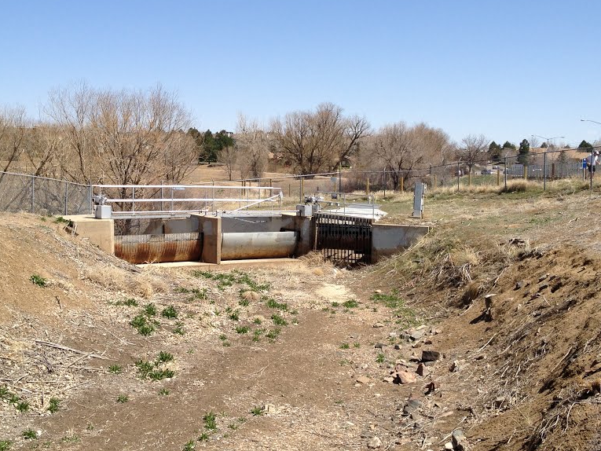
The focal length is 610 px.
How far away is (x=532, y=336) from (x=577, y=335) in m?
1.29

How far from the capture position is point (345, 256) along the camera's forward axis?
24.0 metres

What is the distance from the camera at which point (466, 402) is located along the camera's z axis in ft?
30.6

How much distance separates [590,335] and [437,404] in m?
2.47

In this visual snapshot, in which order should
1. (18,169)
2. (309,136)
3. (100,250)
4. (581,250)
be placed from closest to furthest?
(581,250)
(100,250)
(18,169)
(309,136)

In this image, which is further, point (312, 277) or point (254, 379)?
point (312, 277)

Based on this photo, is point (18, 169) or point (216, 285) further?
point (18, 169)

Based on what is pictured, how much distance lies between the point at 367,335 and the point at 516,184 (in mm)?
20462

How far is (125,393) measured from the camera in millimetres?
9945

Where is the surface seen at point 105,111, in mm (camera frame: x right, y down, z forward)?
(-9648, -5624, 29987)

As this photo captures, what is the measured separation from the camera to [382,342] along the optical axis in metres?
13.7

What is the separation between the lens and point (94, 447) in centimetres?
808

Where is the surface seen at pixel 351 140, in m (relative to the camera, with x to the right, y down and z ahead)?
(5.21, -8.70, 61.91)

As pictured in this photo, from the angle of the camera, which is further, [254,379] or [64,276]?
[64,276]

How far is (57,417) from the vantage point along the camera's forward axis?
28.8 ft

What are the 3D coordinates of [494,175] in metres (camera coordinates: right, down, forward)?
(14.18, -3.65, 44.43)

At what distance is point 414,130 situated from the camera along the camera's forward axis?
59388 millimetres

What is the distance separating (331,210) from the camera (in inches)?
1045

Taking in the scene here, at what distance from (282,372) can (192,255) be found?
1189 cm

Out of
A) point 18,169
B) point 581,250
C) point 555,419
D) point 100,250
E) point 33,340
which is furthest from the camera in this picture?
point 18,169

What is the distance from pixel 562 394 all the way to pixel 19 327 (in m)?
8.81

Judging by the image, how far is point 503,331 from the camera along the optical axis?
11.8 meters

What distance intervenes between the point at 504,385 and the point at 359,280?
449 inches
